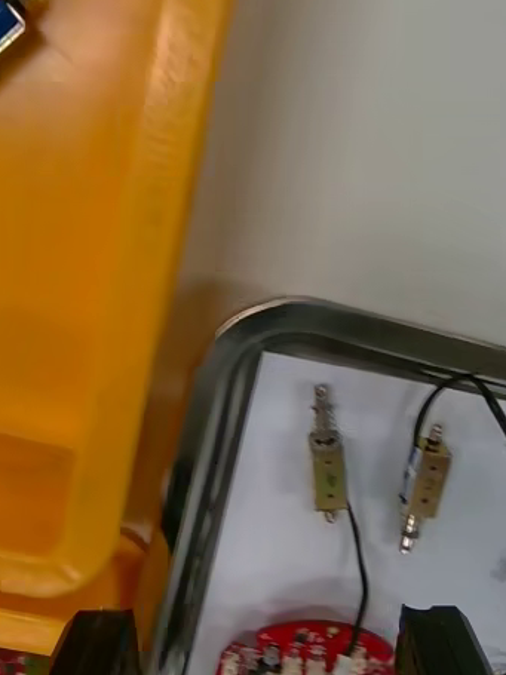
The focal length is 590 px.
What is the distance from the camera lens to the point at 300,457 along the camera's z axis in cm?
24.8

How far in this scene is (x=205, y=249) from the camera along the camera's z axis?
0.743 feet

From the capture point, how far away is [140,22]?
0.204 metres

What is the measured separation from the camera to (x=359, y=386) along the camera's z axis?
24.0 cm

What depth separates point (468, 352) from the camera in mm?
207

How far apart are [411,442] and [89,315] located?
0.471 ft

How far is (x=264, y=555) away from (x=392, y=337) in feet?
0.397

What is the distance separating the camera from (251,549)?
0.851 ft

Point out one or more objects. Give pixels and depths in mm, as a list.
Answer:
- circuit board (303, 663): 261 mm

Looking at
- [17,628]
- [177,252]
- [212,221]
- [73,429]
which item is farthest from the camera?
[73,429]

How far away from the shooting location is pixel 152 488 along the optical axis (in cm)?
25.2

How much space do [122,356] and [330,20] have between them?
13.9 centimetres

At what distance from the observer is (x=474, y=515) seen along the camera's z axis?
0.841 feet

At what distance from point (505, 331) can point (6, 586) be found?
8.13 inches

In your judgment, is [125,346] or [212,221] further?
[212,221]

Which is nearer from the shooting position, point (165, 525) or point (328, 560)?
point (165, 525)

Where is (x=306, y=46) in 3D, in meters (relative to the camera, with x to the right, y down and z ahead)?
(0.019, -0.103, 0.208)

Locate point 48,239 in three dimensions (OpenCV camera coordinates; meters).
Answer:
(-0.077, -0.037, 0.223)
